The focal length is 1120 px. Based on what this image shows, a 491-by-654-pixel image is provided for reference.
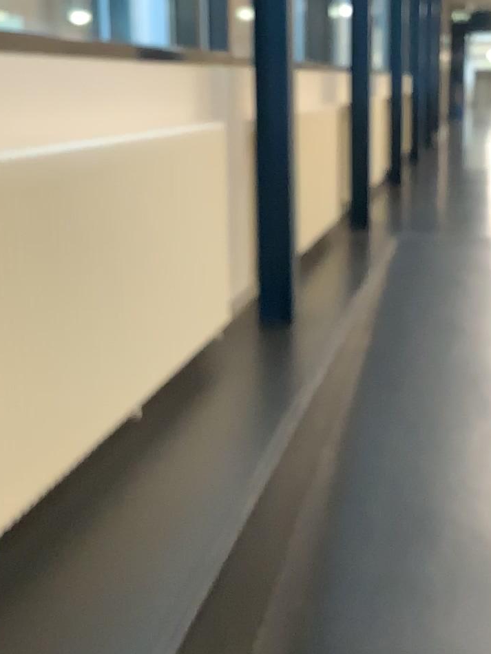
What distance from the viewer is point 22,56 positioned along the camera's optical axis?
266 centimetres

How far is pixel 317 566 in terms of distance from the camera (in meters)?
3.14

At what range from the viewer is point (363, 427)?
13.5 feet

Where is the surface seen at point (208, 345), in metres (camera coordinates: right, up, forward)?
(-0.14, -0.07, 4.26)

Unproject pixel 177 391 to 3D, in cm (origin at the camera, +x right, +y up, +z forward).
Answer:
(-22, -21, 361)

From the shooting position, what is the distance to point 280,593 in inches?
119

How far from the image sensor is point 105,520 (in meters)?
2.59

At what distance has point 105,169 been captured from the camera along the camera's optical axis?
287 cm

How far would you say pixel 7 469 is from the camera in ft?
7.56

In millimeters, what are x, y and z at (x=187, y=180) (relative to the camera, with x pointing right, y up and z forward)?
(-194, 495, 3759)

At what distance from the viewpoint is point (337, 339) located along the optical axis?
14.6 ft

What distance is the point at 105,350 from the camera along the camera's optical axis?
290 cm
